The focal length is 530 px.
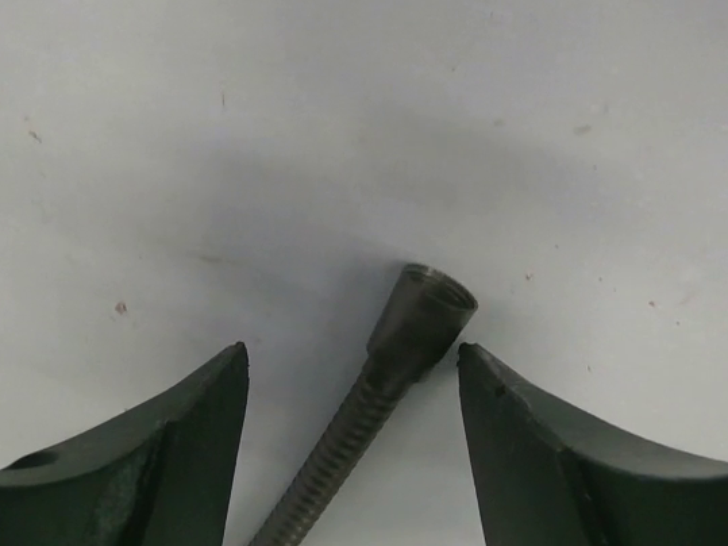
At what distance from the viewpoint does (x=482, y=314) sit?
5.84 inches

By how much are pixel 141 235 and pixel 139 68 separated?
0.157ft

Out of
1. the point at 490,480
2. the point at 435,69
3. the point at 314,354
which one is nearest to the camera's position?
the point at 490,480

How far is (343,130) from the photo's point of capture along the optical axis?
0.143m

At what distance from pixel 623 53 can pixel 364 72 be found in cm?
6.3

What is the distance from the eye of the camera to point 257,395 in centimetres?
16.8

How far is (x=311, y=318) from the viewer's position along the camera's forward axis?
0.158 m

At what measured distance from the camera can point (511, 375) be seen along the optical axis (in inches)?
4.40

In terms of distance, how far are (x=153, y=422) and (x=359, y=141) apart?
8.8cm

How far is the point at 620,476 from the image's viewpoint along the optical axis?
56 mm

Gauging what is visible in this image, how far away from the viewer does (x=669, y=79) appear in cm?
12.6

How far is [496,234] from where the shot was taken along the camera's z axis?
142 millimetres

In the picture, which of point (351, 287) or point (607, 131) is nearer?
point (607, 131)

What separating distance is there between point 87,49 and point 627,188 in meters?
0.151

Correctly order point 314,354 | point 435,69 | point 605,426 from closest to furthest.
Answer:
point 605,426, point 435,69, point 314,354

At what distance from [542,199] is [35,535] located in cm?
12.6

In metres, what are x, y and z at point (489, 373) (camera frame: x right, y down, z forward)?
(0.028, 0.022, 0.117)

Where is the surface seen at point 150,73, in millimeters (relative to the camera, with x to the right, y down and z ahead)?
(-59, -55, 148)

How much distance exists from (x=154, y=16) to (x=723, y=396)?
0.610ft

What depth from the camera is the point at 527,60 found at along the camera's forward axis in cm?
13.0

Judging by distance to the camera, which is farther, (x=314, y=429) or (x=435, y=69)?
(x=314, y=429)

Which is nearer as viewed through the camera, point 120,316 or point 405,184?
point 405,184

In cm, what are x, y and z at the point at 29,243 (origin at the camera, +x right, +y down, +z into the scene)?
(-10.8, -0.9, 17.0)
